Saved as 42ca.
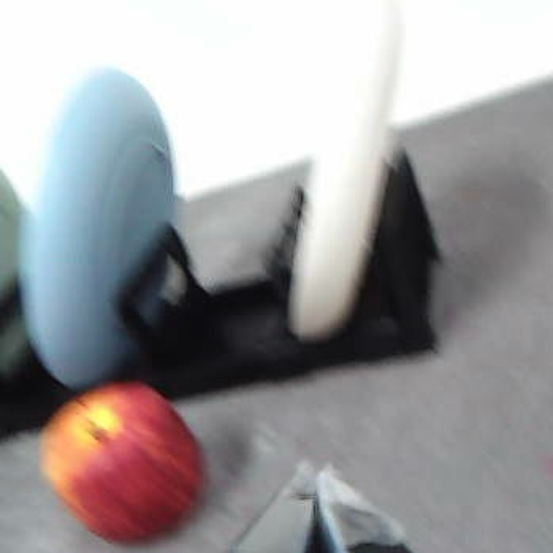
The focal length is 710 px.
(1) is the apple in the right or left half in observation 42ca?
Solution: left
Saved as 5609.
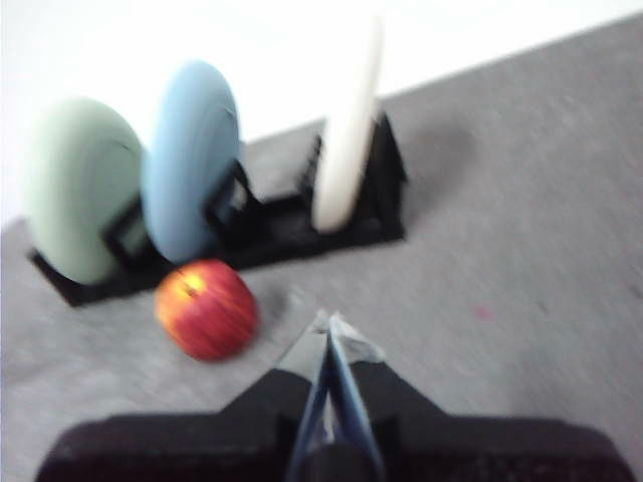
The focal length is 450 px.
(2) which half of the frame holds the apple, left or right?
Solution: left
